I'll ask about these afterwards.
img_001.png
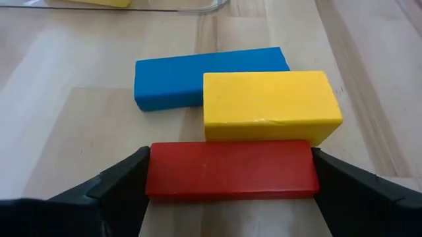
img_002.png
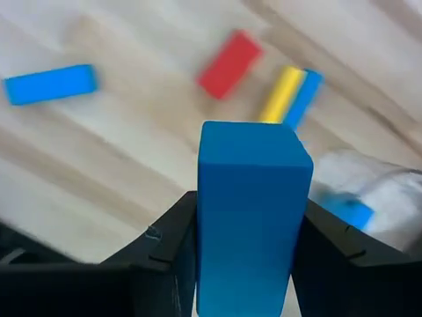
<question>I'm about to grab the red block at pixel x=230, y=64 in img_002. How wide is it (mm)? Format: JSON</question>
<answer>{"answer_mm": 31}</answer>
